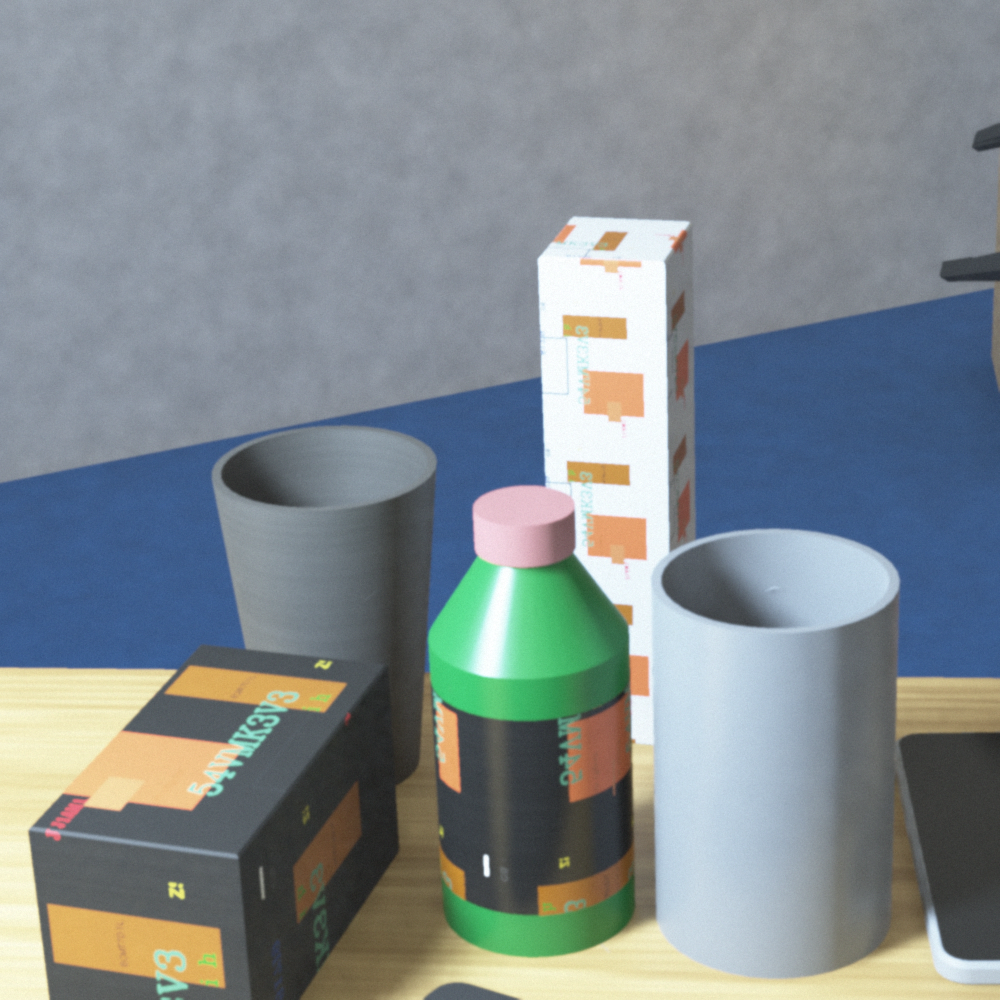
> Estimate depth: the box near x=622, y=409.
0.853m.
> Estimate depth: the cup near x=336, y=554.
0.829m.
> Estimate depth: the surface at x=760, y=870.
0.751m.
